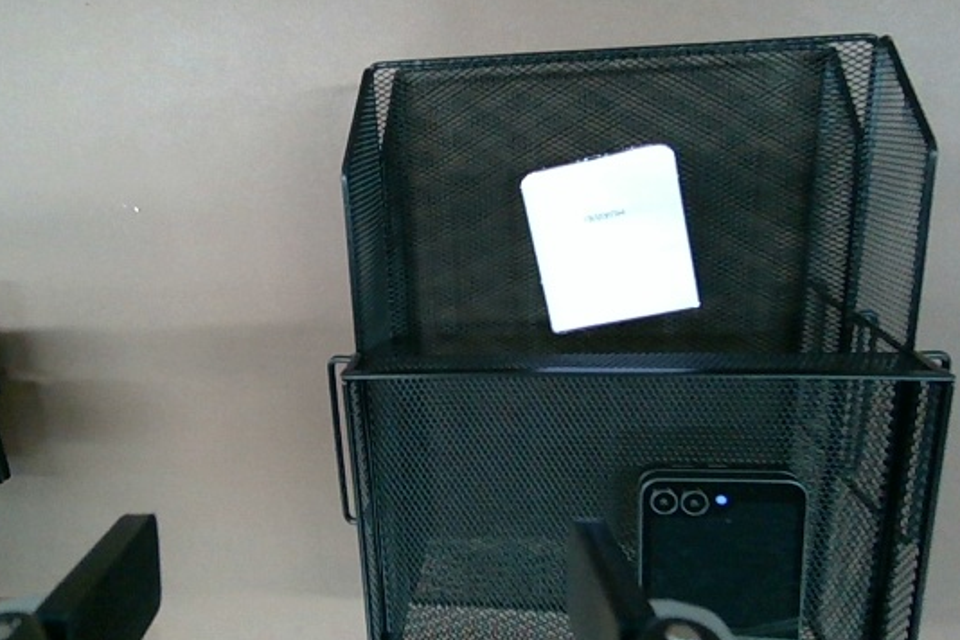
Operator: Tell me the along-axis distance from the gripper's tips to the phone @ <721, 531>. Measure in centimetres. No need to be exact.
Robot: around 14 cm
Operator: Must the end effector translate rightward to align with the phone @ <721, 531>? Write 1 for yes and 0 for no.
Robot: 1
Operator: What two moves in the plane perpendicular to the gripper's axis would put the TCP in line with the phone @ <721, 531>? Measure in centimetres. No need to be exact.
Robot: right by 15 cm and down by 7 cm
